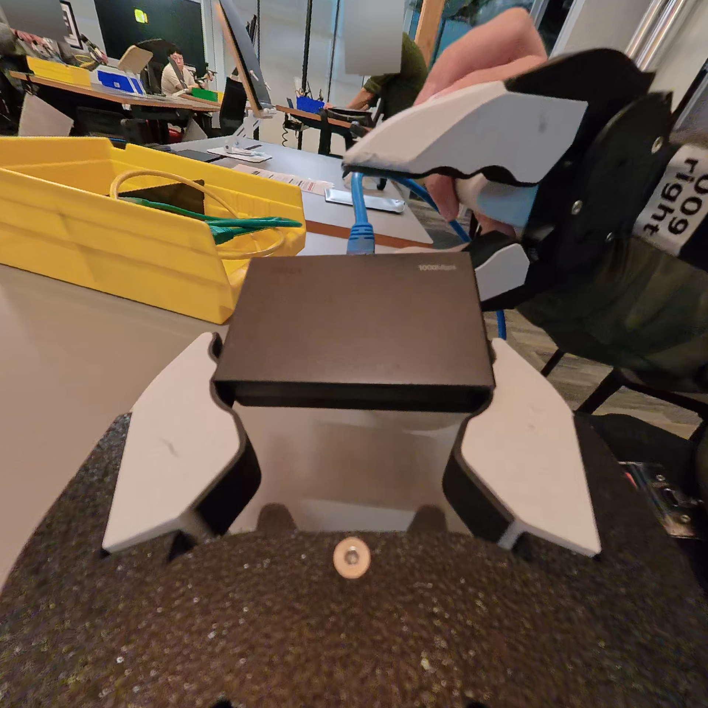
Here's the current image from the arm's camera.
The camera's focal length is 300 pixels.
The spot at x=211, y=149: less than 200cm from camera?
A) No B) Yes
B

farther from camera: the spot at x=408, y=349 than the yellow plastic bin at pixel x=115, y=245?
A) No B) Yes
A

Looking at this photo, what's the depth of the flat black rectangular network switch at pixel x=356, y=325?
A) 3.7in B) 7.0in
A

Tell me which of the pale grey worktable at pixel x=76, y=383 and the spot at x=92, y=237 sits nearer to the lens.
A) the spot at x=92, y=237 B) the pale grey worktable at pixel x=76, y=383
B

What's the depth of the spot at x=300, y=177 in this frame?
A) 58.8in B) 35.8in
B

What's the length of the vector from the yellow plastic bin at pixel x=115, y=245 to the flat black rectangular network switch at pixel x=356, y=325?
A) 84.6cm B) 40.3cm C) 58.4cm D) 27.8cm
D

